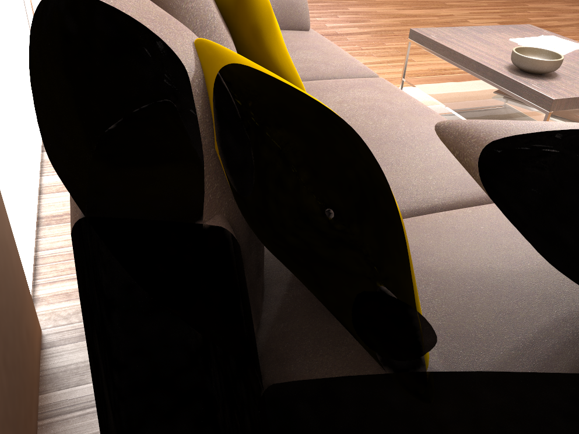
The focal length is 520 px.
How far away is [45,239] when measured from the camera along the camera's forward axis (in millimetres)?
2038

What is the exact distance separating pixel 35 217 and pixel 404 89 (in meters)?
2.62

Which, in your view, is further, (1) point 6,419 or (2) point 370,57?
(2) point 370,57

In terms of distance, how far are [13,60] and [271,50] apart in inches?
47.9

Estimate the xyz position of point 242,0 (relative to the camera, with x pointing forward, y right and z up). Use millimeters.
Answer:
(1557, -142, 654)

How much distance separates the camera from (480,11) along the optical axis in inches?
244

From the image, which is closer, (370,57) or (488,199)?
(488,199)

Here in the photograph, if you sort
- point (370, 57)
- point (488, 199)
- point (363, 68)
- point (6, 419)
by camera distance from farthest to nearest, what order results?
point (370, 57), point (363, 68), point (488, 199), point (6, 419)

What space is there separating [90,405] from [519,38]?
2745 millimetres

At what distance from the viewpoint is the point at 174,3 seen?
4.23 feet

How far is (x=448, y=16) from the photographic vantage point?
5.87 m

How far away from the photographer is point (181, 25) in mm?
1054

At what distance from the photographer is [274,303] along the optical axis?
40.1 inches

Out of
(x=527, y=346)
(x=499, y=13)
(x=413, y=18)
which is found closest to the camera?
(x=527, y=346)

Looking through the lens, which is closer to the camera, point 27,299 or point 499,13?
point 27,299

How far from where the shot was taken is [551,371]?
2.85 ft

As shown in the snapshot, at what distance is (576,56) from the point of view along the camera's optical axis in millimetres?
2634

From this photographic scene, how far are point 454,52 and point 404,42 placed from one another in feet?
7.70

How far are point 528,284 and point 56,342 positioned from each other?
4.45 feet

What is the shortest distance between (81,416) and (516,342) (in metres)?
1.13

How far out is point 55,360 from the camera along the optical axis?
1.55 metres

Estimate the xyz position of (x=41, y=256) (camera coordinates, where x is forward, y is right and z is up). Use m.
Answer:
(1.95, -0.94, -0.15)

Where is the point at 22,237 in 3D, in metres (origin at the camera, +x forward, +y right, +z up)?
(1.79, -0.92, -0.07)
